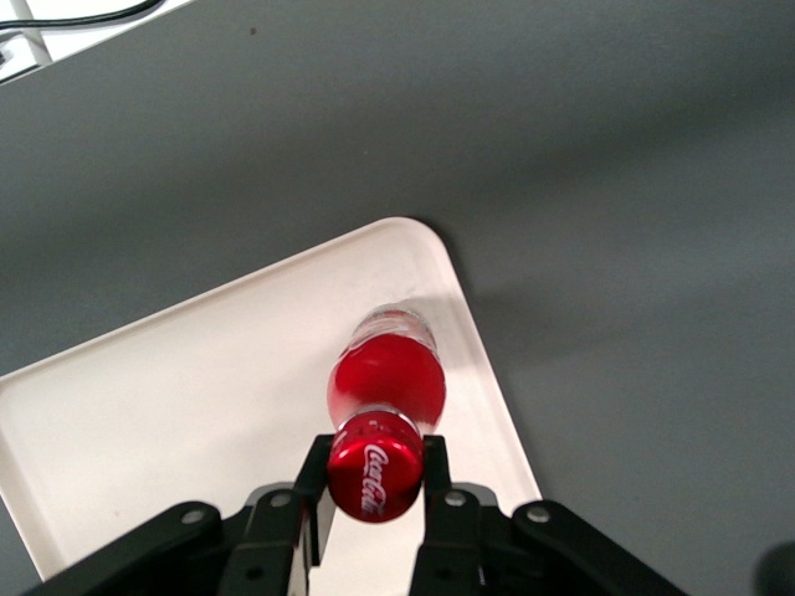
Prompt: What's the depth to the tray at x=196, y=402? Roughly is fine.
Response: 34 centimeters

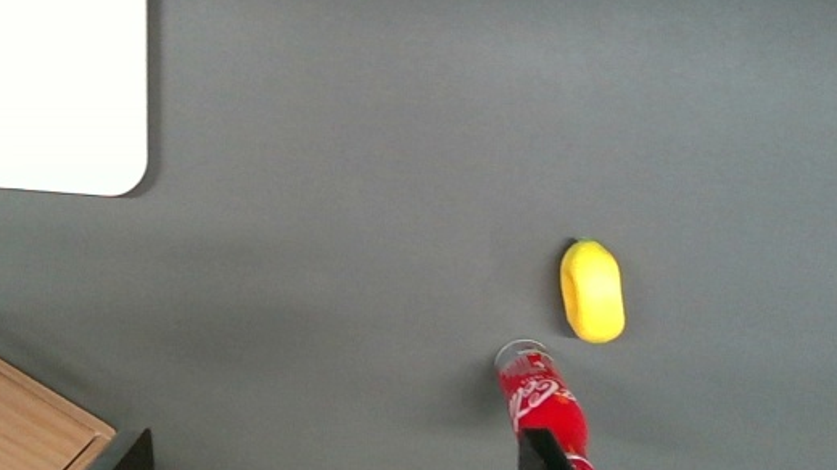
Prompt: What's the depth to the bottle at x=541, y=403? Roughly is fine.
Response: 44 centimeters

